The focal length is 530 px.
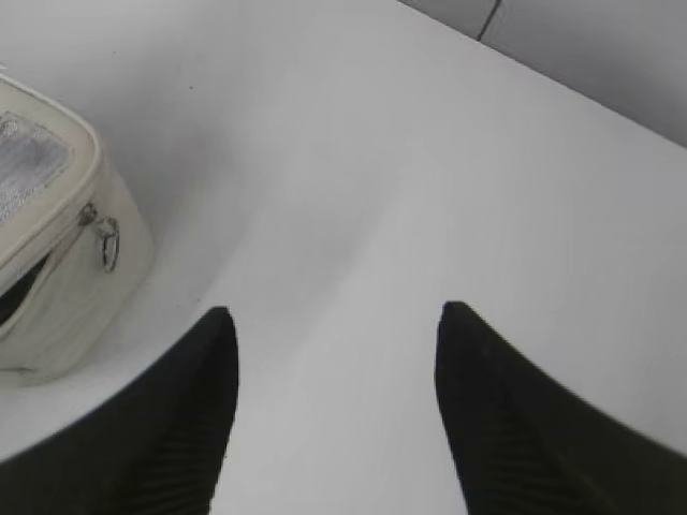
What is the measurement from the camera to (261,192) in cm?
41.5

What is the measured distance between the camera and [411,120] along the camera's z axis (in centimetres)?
46.1

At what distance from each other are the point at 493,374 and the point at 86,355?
33.6 cm

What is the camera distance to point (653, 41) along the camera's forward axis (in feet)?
1.499

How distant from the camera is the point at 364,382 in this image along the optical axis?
14.86 inches

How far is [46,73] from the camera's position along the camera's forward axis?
0.424 m

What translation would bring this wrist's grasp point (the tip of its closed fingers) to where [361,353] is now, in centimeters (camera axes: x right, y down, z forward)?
(1.2, 5.9, 26.3)

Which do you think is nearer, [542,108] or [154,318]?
[154,318]

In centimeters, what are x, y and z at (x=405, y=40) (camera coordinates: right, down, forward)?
(5.5, -18.4, 49.2)

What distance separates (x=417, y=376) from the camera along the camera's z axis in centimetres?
38.5

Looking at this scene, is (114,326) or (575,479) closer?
(575,479)

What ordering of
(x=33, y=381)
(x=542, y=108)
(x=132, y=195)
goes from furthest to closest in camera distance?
(x=542, y=108), (x=132, y=195), (x=33, y=381)

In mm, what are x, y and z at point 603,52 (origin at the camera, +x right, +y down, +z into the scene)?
(235, -170, 485)

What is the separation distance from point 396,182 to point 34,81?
299 millimetres

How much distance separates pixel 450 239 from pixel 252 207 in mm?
160

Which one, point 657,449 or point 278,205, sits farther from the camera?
point 278,205

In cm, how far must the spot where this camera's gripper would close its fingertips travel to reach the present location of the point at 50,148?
19.7

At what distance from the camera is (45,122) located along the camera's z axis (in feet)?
0.830

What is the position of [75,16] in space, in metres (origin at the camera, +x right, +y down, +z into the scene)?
(-0.227, -0.186, 0.446)

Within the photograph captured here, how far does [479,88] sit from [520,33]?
76mm

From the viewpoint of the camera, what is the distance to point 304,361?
1.233 ft

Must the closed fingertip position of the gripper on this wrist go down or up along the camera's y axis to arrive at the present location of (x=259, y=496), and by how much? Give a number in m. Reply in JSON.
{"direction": "down", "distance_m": 0.141}

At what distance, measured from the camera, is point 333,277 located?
15.76 inches

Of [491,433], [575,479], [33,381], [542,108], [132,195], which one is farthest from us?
[542,108]

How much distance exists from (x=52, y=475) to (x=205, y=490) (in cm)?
3.9

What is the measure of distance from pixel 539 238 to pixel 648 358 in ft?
0.407

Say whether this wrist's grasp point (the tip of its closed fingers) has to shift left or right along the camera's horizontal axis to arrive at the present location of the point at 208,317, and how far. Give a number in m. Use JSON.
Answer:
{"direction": "left", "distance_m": 0.028}
